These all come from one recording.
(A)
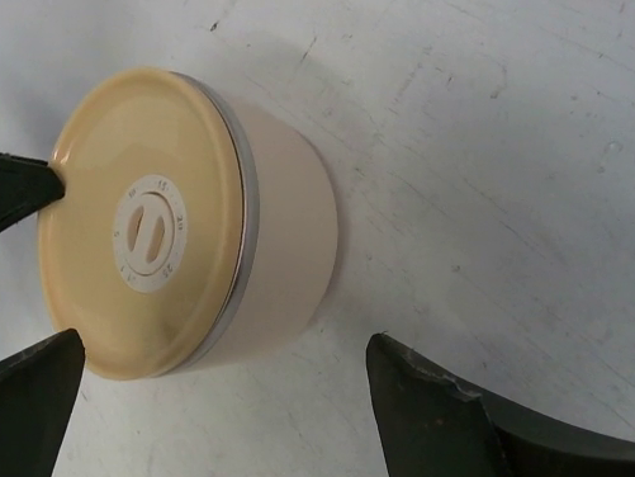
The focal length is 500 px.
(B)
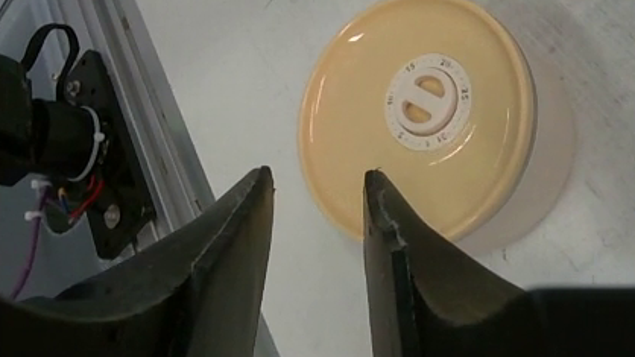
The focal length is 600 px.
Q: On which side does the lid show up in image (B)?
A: right
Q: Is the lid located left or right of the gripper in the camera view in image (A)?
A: left
